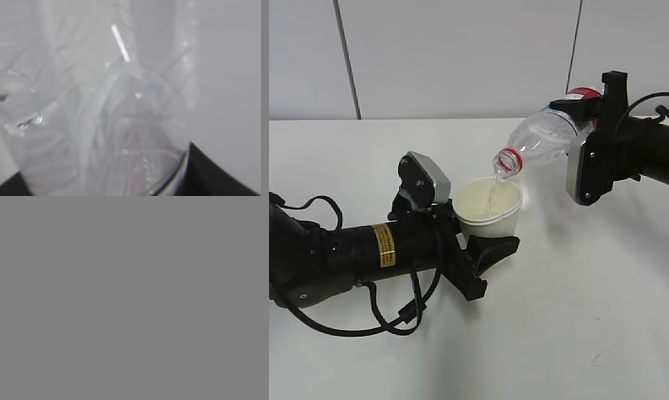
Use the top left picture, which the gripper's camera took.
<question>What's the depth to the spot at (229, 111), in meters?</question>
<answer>Somewhere near 0.353m.</answer>
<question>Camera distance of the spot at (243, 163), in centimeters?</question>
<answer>Estimated at 33.9cm.</answer>
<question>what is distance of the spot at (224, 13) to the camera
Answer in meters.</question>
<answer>Looks like 0.359m.</answer>
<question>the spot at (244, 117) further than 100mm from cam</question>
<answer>Yes.</answer>
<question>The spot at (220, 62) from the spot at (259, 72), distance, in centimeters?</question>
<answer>About 4.8cm.</answer>
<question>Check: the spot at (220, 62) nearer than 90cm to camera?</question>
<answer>Yes.</answer>
